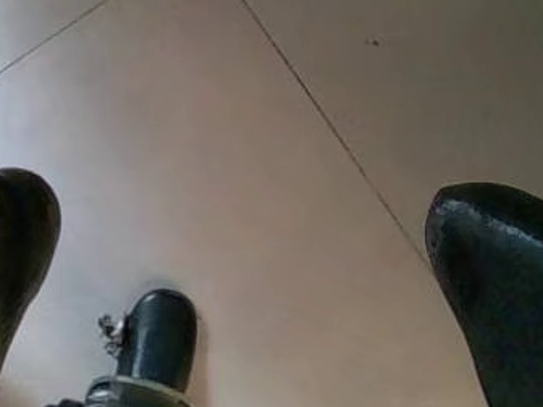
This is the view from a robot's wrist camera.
pixel (115,160) distance to camera: 65.2 centimeters
distance to pixel (367,307) minus distance to pixel (516,294): 60.4 centimeters
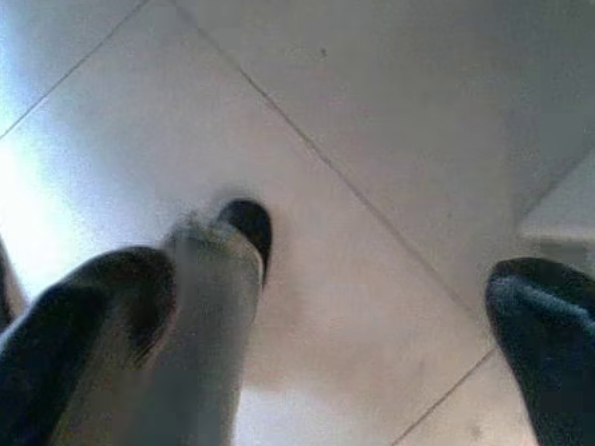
pixel (284,250) distance to camera: 63.5 centimeters
distance to pixel (444,211) minus distance to pixel (554,266): 54.9 centimeters
